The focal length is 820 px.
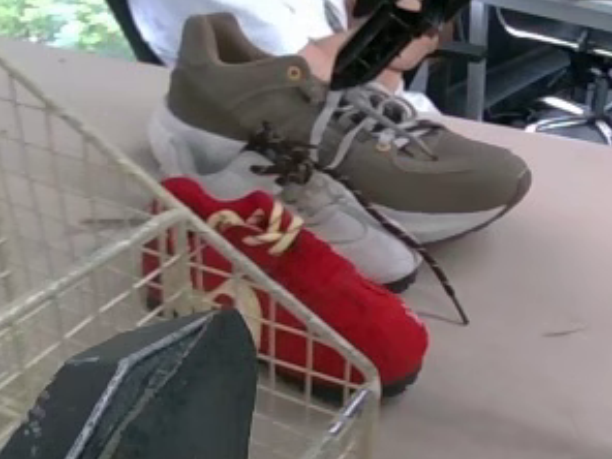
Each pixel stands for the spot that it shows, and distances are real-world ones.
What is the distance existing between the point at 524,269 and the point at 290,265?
0.16m

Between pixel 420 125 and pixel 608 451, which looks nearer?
pixel 608 451

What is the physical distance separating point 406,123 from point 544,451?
8.83 inches

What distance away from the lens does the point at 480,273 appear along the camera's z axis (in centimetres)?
46.7

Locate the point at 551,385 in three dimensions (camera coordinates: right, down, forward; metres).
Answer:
(0.118, 0.076, 0.383)

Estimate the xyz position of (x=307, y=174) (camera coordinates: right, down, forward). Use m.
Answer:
(0.002, -0.028, 0.430)

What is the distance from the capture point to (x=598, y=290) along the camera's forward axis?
455mm

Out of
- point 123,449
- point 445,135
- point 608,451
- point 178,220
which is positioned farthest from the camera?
point 445,135

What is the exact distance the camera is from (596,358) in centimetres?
40.1

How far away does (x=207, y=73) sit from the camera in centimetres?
50.4

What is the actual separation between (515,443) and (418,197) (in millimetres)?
159

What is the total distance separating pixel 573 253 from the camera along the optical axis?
489mm

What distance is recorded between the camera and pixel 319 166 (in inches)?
17.28

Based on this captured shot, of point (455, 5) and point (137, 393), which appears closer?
point (137, 393)

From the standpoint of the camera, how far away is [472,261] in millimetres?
478

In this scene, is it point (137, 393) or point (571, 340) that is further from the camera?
point (571, 340)

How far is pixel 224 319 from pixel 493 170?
1.251ft

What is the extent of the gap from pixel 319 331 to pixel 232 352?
5.20 inches

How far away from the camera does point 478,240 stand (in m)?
0.50

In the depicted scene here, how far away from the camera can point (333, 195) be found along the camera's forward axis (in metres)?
0.44

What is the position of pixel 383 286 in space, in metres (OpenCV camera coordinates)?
(0.040, 0.029, 0.422)

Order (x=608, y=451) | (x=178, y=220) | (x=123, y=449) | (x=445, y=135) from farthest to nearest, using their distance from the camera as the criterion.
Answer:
(x=445, y=135), (x=608, y=451), (x=178, y=220), (x=123, y=449)
